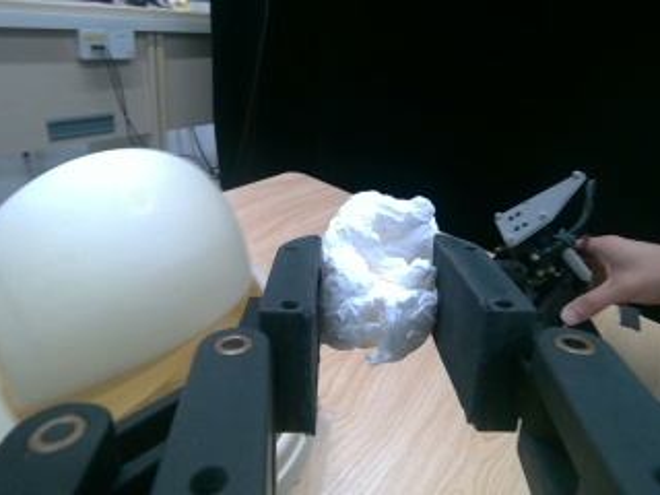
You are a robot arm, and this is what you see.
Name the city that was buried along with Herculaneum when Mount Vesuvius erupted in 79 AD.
The city was Pompeii.
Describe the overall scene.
A dark gripper holds something white and crumpled above a light wood-grain surface. A large, pale rounded object sits on the left, while a person's hand holds a mechanical device on the right. Behind them are a dark backdrop and part of a room with a wall outlet and cables.
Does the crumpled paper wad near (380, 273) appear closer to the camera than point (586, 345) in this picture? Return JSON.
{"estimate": false}
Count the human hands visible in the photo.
Just one.
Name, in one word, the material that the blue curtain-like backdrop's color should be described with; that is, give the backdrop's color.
Black.
